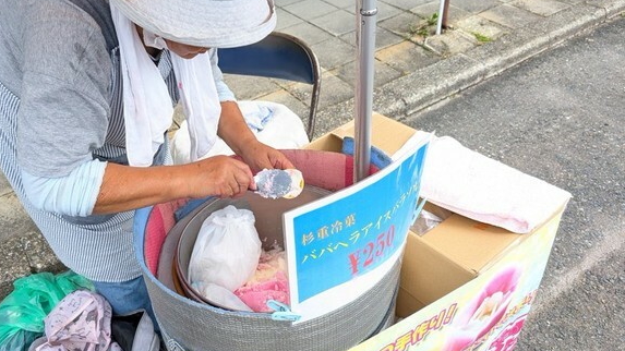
Work out how far the green plastic bag @ (x=19, y=333) is from the camera's viewpoint. approx. 7 feet
How far away does point (x=362, y=65) sit from the point where this was shot? approx. 5 feet
How far is the cardboard box @ (x=441, y=242) from the white plastic bag @ (x=260, y=123)? approx. 3 feet
